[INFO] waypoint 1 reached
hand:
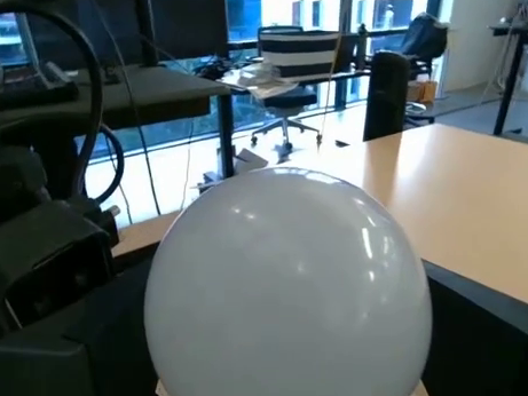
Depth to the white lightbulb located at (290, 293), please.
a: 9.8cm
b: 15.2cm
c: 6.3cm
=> c
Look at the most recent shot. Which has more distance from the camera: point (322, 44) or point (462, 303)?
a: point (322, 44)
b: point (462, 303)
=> a
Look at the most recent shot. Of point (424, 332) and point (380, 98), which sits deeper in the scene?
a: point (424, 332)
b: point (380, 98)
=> b
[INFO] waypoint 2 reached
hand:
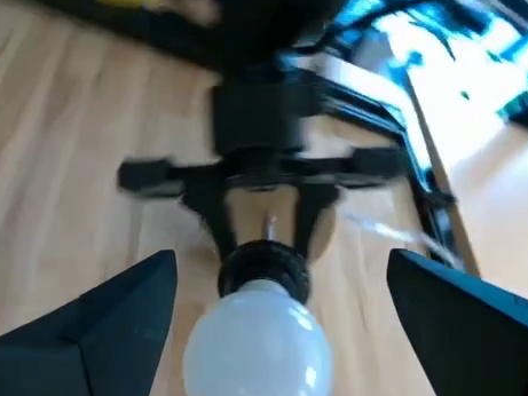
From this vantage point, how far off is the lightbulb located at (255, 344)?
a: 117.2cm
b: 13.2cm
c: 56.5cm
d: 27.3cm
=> b
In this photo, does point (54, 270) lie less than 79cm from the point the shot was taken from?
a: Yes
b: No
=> a
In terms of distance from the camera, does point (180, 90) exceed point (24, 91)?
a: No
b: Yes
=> b
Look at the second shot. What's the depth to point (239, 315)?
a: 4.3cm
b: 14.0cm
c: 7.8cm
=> b
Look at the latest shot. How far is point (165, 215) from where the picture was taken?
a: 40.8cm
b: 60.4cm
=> a
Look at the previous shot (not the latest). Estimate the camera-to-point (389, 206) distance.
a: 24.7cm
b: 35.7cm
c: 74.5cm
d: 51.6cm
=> c
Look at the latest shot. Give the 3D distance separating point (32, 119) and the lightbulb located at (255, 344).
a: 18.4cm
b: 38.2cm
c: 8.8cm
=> b
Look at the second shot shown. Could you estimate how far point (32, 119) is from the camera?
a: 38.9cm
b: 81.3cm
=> a
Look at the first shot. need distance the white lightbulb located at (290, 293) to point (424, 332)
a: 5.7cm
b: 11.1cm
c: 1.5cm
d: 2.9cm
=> d
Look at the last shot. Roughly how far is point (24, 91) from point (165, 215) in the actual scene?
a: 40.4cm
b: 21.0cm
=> b
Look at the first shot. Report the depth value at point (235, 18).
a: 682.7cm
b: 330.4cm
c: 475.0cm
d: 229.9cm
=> b
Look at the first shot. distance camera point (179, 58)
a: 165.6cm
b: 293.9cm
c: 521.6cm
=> b
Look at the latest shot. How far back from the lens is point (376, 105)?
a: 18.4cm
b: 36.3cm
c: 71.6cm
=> c
